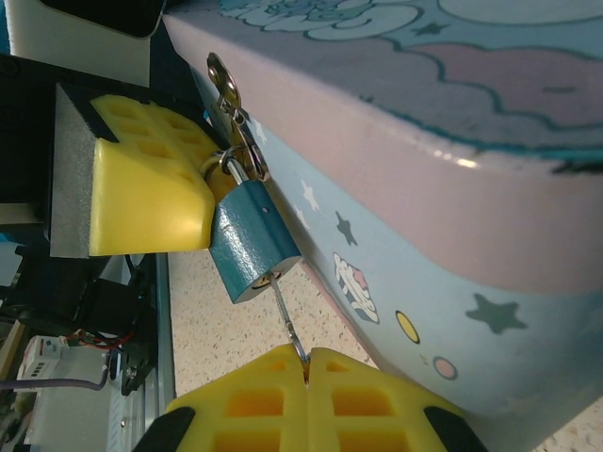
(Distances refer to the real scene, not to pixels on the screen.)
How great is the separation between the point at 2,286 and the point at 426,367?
433 millimetres

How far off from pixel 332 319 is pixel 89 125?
16.7cm

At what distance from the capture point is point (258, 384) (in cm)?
7.2

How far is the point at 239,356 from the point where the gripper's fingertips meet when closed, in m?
0.207

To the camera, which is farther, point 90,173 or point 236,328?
point 236,328

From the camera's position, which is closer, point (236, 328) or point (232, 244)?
point (232, 244)

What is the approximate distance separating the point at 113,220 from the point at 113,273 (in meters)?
0.653

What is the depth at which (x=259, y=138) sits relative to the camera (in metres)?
0.094

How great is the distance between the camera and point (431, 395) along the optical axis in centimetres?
6.7

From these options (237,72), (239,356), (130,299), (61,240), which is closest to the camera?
(237,72)

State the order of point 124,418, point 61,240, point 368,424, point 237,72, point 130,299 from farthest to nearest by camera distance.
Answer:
point 130,299, point 124,418, point 61,240, point 237,72, point 368,424

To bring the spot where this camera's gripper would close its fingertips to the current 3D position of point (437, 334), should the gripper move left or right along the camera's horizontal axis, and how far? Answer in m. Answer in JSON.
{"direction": "right", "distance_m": 0.021}

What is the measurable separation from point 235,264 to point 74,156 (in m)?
0.059

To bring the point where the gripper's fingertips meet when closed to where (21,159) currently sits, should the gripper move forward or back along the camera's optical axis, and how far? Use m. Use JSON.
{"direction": "forward", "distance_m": 0.037}

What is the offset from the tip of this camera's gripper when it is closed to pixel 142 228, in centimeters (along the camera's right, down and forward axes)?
(-4.6, -3.5, 0.9)

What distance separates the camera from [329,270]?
9.1 cm

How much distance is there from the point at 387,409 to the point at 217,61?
0.285 ft

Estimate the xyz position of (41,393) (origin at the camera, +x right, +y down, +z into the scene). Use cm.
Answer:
(-58.1, 36.4, 81.2)

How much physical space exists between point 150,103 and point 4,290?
0.342 metres

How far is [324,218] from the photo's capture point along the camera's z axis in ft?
0.262

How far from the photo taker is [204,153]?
125 millimetres

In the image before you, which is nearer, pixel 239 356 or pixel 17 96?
pixel 17 96

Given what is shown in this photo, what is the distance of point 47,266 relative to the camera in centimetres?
38.9

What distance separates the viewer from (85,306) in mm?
419

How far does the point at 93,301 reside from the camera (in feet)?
1.396

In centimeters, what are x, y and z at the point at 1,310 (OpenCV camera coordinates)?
(-30.1, 8.0, 36.4)

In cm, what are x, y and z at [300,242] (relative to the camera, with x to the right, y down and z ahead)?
(-0.1, 0.3, 10.0)
